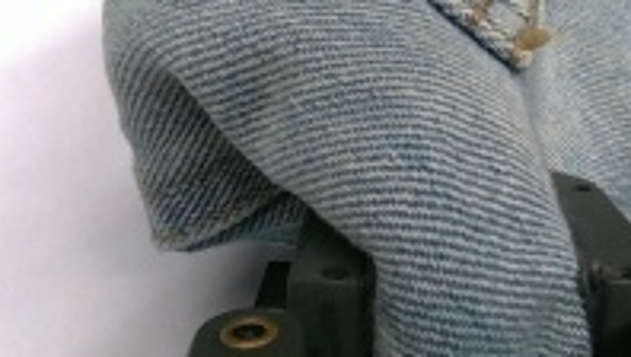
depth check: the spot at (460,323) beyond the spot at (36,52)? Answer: no
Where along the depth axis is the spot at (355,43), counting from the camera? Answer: about 84 millimetres
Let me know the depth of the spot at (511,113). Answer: about 88 millimetres
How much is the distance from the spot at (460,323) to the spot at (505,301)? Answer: about 6 millimetres
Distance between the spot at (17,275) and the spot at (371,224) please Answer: about 74 millimetres
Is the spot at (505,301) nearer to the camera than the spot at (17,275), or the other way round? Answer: the spot at (505,301)
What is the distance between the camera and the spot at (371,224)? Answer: about 79 millimetres
